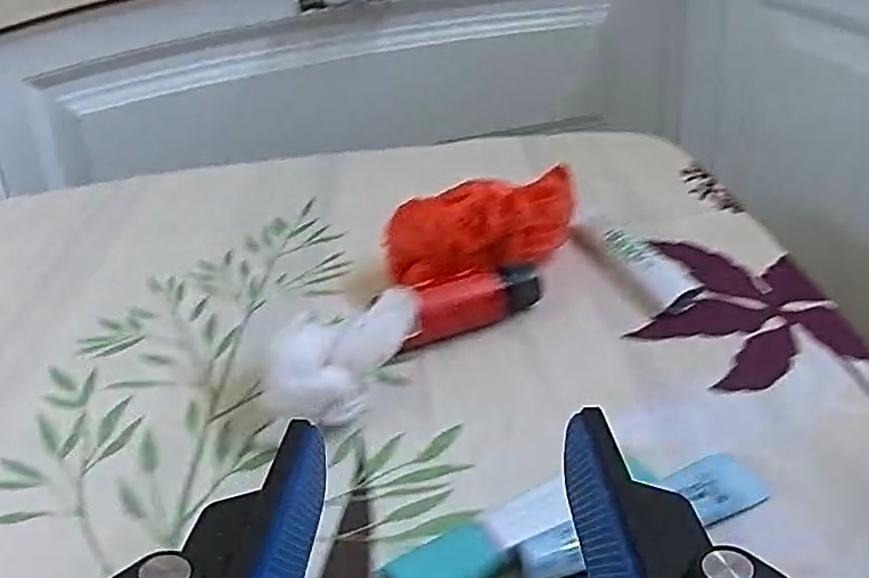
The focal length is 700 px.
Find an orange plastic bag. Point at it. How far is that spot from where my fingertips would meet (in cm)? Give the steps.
Where the fingertips would meet: at (442, 445), depth ≈ 13.1 cm
Orange plastic bag: at (480, 225), depth ≈ 29.0 cm
Ahead = object depth - fingertip depth = 29.0 - 13.1 = 15.9 cm
Right of the fingertips ≈ 1.5 cm
Down from the fingertips ≈ -5.0 cm
Total distance = sqrt(ahead^2 + right^2 + down^2) = sqrt(15.9^2 + 1.5^2 + (-5.0)^2) = 16.7 cm
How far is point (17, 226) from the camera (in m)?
0.426
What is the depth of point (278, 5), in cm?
63.7
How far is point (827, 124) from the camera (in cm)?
64.5
